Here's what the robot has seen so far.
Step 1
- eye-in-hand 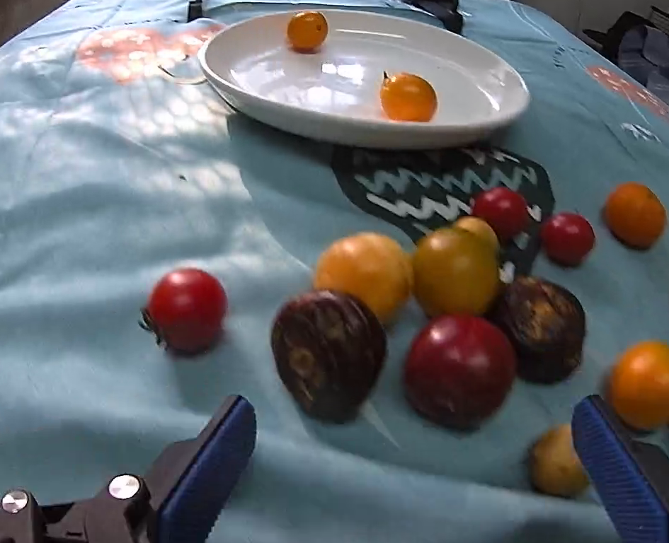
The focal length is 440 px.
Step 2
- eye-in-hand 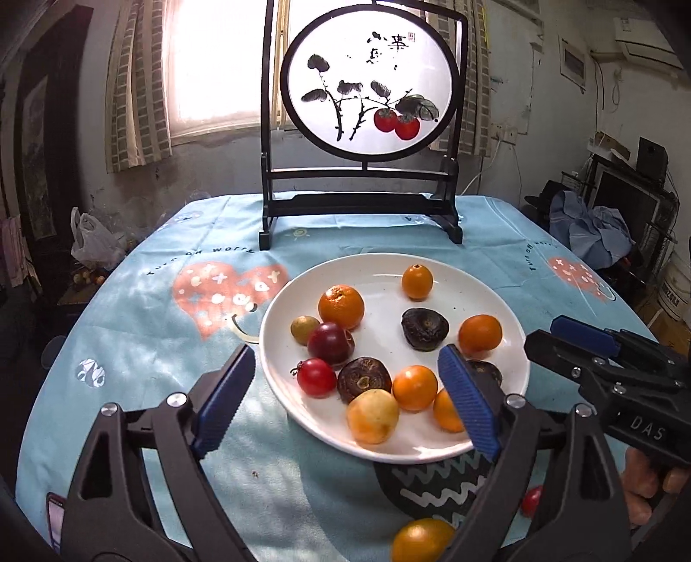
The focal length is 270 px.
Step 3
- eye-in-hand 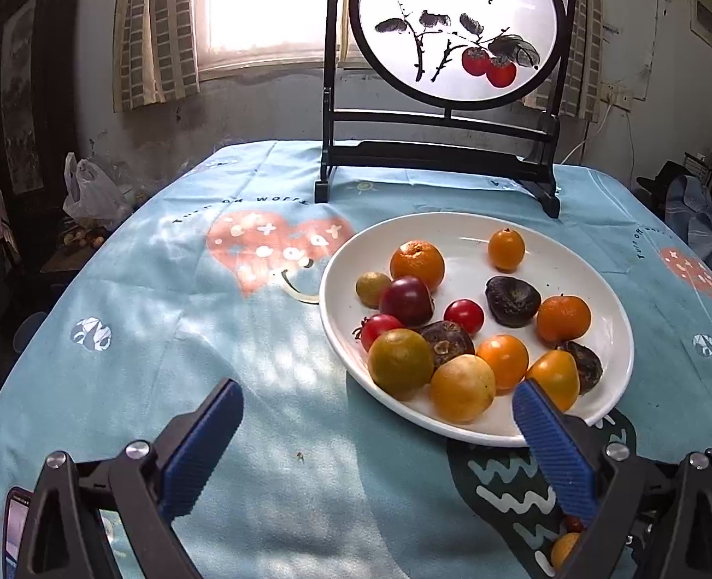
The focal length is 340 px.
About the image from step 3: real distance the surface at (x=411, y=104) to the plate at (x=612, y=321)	95.6 cm
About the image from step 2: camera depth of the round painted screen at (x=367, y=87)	35.8 cm
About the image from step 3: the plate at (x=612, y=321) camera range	22.2 cm
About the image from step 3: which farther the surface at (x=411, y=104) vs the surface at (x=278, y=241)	the surface at (x=411, y=104)
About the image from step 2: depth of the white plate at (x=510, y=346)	22.0 cm
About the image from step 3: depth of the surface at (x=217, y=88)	92.0 cm
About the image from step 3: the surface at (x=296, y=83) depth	92.5 cm
